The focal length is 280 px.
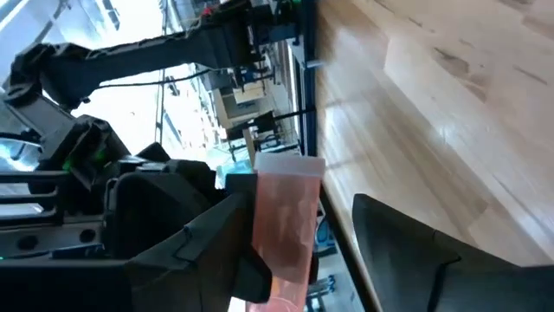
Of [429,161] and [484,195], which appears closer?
[484,195]

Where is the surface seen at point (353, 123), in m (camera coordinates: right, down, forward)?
(0.101, -0.048, 0.381)

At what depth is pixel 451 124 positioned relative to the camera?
194 mm

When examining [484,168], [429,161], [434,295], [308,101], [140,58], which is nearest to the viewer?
[434,295]

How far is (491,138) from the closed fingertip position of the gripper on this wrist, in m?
0.131

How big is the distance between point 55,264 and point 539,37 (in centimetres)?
18.3

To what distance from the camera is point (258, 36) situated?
1.438 ft

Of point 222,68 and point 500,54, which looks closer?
point 500,54

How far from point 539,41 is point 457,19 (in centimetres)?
5.2

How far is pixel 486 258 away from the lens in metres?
0.060

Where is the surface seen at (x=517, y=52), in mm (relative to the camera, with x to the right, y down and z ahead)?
(116, -52, 135)

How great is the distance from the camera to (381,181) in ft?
1.119

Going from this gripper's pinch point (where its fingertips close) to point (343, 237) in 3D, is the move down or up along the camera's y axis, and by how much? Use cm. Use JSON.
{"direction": "down", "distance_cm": 15.2}

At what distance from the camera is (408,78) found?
0.230m

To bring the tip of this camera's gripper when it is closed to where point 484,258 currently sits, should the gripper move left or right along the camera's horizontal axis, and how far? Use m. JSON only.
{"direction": "right", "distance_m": 0.034}

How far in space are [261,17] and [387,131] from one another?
269mm

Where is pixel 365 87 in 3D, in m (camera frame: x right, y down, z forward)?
(0.097, -0.080, 0.314)

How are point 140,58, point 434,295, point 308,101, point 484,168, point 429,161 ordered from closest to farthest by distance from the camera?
point 434,295 < point 484,168 < point 429,161 < point 140,58 < point 308,101

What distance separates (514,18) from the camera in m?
0.133

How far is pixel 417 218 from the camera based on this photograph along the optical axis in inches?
10.88

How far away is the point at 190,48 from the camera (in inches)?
16.59

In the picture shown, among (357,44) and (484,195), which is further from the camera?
(357,44)

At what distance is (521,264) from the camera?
0.546 feet

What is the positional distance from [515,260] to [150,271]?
0.214 metres

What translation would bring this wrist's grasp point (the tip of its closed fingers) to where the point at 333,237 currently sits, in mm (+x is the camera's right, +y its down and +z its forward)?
(109, 152, 503)

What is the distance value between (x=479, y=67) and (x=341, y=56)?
0.719 feet

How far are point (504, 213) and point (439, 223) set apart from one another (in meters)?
0.075
